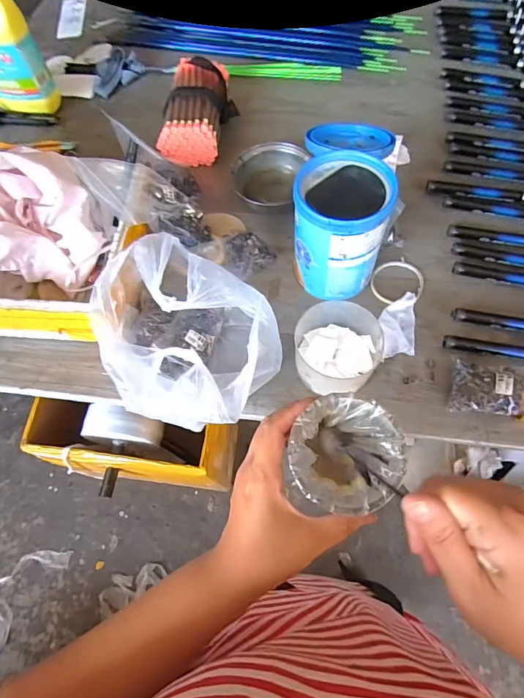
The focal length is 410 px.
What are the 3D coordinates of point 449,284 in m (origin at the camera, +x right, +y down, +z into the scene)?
(0.290, -0.099, 0.637)

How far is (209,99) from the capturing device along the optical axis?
765 millimetres

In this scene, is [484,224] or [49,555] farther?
[49,555]

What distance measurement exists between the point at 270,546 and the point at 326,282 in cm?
40.5

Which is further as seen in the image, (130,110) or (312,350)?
(130,110)

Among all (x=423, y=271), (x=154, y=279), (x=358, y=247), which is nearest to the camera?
(x=154, y=279)

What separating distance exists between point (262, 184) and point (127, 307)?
0.337 meters

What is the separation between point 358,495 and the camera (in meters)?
0.285

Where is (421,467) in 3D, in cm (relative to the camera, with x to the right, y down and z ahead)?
(43.9, 32.5, 113.2)

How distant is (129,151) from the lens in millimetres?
633

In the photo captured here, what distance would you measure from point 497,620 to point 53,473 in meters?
1.415

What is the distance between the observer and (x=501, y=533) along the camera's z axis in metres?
0.190

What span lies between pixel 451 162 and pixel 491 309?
30.5 centimetres

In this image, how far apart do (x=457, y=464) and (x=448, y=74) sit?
83.2 cm

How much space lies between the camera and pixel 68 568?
1.206m

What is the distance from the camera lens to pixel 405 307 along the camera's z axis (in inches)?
24.79

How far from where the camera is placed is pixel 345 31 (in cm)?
95.3

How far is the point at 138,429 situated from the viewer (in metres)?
1.001

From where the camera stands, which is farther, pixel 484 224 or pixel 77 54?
pixel 77 54

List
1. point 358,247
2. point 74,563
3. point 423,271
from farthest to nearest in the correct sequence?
point 74,563, point 423,271, point 358,247

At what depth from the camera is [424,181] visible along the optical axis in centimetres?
72.7

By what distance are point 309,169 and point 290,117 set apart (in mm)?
382

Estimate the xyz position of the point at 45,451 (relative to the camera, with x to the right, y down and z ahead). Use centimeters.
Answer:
(-51.6, 24.3, 97.9)
